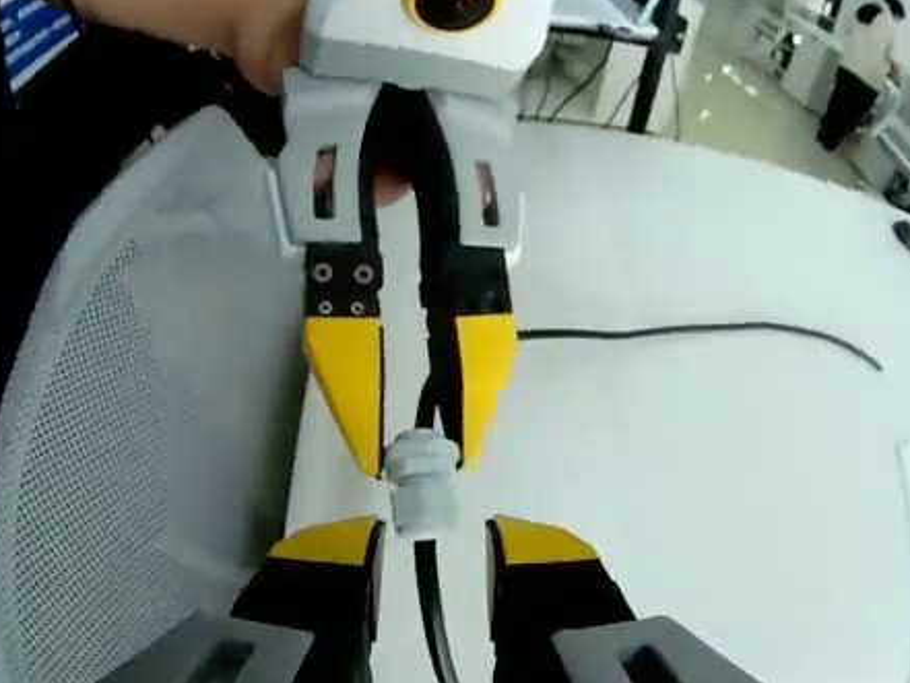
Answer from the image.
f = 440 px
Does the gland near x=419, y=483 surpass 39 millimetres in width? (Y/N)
N
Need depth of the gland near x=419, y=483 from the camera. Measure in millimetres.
112
